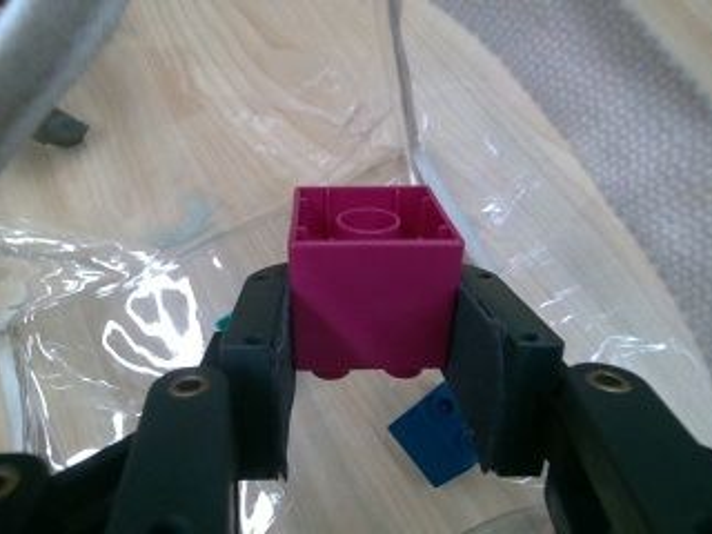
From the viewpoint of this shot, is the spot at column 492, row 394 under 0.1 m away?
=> yes
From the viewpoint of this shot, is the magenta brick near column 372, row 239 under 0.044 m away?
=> no
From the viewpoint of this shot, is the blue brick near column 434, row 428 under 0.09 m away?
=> no
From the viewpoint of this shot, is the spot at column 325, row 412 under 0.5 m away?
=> yes
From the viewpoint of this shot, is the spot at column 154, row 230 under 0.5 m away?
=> yes
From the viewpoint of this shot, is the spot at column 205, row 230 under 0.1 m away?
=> no
